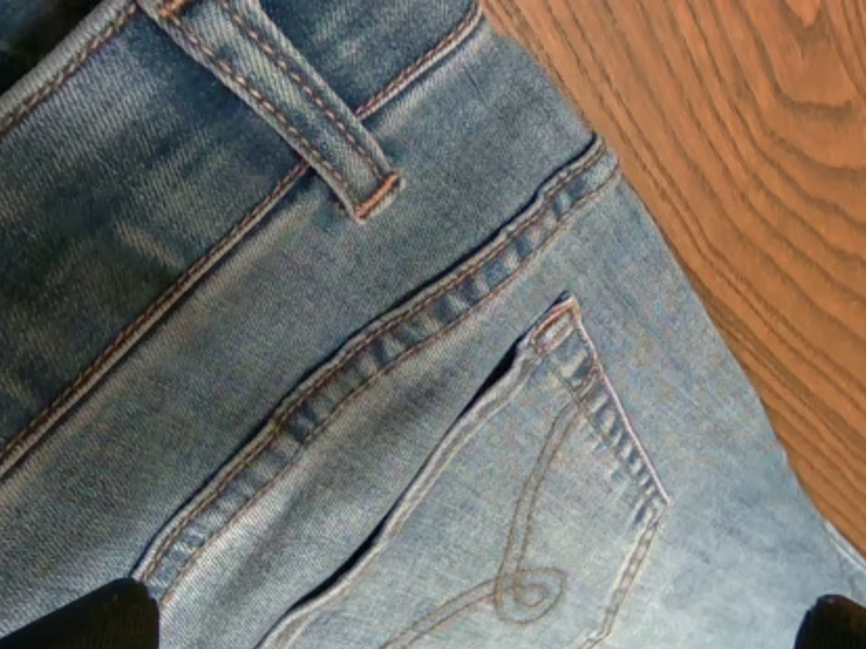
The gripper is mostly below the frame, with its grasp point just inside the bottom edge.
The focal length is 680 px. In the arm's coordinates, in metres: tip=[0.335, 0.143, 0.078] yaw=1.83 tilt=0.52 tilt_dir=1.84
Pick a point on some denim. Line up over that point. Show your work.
Denim: at (266, 348)
Going straight down, the gripper lands at: (299, 384)
Gap right in the image: about -0.007 m
Gap up in the image: about 0.010 m
Image right, in the arm's axes = (cos(yaw), sin(yaw)) = (cos(1.83), sin(1.83)) = (-0.256, 0.967)
Image up, in the arm's axes = (-sin(yaw), cos(yaw)) = (-0.967, -0.256)
Move = gap right * image right + gap up * image up = -0.007 * (-0.256, 0.967) + 0.010 * (-0.967, -0.256) = (-0.008, -0.009) m
New position = tip + move = (0.335, 0.143) + (-0.008, -0.009) = (0.327, 0.134) m
Length of the move = sqrt((-0.008)^2 + (-0.009)^2) = 0.012 m
Lined up before the move (within 0.02 m)? 0.012 < 0.02, so yes
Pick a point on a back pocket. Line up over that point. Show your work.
Back pocket: at (471, 606)
Going straight down, the gripper lands at: (299, 384)
Gap right in the image: about 0.044 m
Gap up in the image: about -0.087 m
Image right, in the arm's axes = (cos(yaw), sin(yaw)) = (cos(1.83), sin(1.83)) = (-0.256, 0.967)
Image up, in the arm's axes = (-sin(yaw), cos(yaw)) = (-0.967, -0.256)
Move = gap right * image right + gap up * image up = 0.044 * (-0.256, 0.967) + (-0.087) * (-0.967, -0.256) = (0.073, 0.065) m
New position = tip + move = (0.335, 0.143) + (0.073, 0.065) = (0.408, 0.208) m
Length of the move = sqrt(0.073^2 + 0.065^2) = 0.098 m
Lined up before the move (within 0.02 m)? 0.098 >= 0.02, so no
